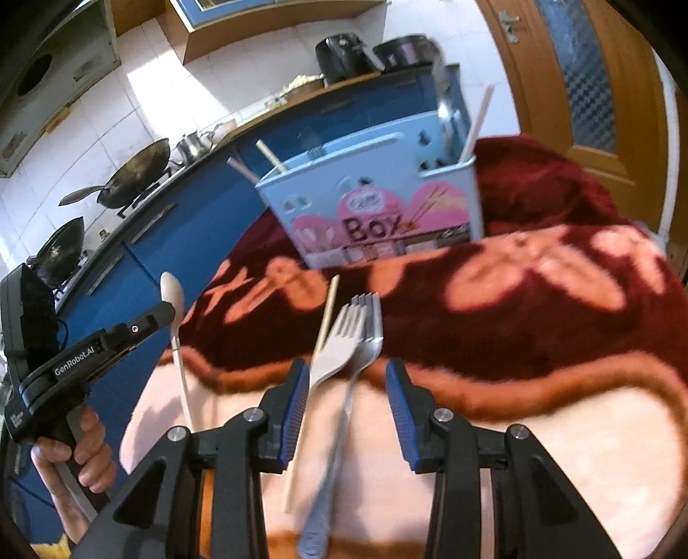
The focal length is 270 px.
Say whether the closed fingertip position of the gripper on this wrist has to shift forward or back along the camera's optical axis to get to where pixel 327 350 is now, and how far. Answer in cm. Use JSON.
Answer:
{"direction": "forward", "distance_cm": 5.2}

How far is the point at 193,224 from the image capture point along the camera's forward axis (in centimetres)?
58.9

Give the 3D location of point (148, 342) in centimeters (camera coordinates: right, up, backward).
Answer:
(-55.2, -12.3, -58.8)

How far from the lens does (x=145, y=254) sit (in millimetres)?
531

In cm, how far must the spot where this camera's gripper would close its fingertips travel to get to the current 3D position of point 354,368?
4.1

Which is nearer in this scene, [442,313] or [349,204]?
[442,313]

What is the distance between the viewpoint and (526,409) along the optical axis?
0.334 feet

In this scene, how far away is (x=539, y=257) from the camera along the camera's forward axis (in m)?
0.161

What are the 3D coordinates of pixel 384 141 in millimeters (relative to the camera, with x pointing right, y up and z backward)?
(28, 112, -163)

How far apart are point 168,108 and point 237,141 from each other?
0.626 metres

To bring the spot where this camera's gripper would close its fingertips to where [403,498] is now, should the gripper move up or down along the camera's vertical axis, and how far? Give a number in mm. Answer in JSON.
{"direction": "down", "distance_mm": 61}

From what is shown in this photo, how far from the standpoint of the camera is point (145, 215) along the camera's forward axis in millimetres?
496

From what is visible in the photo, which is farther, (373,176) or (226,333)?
(226,333)

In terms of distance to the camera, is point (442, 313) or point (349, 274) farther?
point (349, 274)

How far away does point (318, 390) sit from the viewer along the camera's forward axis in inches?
6.62

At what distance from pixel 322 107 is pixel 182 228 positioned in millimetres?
551

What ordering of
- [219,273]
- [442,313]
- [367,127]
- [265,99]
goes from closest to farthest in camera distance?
[442,313], [219,273], [367,127], [265,99]

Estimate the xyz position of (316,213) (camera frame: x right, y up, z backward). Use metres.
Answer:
(-0.025, 0.075, -0.226)

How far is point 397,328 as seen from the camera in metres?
0.177

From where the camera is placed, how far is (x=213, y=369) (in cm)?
23.1

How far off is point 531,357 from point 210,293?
1.269ft

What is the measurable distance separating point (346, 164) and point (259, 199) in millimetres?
576

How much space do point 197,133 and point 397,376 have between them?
1.157m

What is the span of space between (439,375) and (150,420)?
0.303m

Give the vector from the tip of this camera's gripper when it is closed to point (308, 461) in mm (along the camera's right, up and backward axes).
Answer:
(-22, -60, -4)

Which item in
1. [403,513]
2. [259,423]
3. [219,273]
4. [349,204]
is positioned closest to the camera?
[259,423]

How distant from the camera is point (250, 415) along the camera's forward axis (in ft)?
0.250
